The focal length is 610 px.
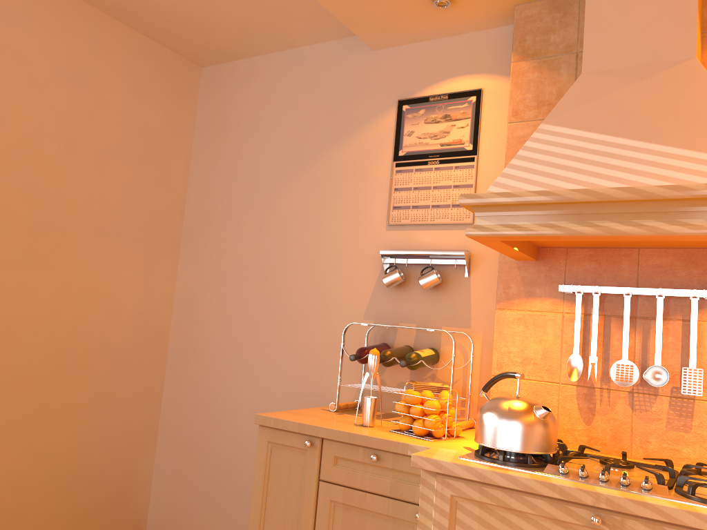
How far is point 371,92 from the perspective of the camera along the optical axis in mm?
2997

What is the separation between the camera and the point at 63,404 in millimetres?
2948

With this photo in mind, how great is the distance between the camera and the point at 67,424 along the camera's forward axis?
2965mm

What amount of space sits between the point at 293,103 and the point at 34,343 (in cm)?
173

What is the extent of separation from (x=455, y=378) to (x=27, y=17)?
8.15 feet

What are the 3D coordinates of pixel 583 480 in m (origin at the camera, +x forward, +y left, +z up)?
(1.62, -0.61, -0.57)

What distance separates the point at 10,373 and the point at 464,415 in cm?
200

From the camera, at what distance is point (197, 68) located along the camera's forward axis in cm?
364

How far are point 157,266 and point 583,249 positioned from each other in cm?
226

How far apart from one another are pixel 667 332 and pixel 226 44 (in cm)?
259

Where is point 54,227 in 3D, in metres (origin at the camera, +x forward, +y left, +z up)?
(2.89, 1.41, 0.18)

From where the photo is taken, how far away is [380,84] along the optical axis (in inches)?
117

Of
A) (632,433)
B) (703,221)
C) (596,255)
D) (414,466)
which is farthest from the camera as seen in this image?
(596,255)

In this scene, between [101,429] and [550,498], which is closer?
[550,498]

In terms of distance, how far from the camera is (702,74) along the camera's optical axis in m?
1.84

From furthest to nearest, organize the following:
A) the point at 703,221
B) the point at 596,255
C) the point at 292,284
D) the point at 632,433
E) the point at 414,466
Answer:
the point at 292,284 > the point at 596,255 > the point at 632,433 > the point at 414,466 > the point at 703,221

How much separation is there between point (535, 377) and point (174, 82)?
2.55 meters

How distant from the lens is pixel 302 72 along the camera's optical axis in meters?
3.25

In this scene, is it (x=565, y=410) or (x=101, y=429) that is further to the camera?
(x=101, y=429)

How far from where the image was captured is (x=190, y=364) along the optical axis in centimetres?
338

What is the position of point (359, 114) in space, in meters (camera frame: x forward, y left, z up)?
(3.02, -0.03, 0.74)

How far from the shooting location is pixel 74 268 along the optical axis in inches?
117

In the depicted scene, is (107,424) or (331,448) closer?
(331,448)
